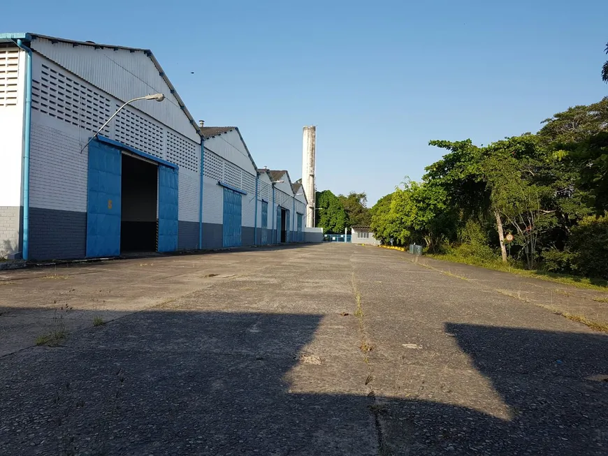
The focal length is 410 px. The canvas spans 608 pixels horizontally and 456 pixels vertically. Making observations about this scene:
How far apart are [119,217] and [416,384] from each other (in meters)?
16.3

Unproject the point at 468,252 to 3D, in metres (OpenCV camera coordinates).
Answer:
(9.83, 1.46, 24.66)

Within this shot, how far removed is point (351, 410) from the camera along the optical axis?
2.54 metres

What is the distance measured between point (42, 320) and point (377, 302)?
4.83 m

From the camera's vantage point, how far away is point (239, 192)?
33.0 metres

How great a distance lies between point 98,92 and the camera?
15805 mm

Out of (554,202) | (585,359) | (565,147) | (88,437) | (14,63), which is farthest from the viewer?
(554,202)

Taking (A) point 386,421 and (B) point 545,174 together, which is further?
(B) point 545,174

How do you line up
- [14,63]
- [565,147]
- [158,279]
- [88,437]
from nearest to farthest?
[88,437] → [565,147] → [158,279] → [14,63]

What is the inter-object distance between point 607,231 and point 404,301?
12423mm

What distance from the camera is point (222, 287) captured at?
834cm

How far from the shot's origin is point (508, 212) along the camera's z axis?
62.4 feet

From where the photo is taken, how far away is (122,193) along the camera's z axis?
1014 inches

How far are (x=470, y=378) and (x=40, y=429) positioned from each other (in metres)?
2.91

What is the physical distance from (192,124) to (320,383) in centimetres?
2399

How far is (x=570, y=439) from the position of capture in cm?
226

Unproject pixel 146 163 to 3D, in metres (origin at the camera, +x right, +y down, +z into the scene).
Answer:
(-8.35, -3.41, 21.89)

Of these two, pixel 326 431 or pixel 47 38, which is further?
pixel 47 38

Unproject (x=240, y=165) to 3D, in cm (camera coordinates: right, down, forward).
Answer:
(-517, -509, 3378)

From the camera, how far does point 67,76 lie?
46.1ft

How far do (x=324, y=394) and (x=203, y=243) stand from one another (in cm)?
2446

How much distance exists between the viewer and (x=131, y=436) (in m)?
2.15

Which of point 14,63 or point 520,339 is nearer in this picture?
point 520,339
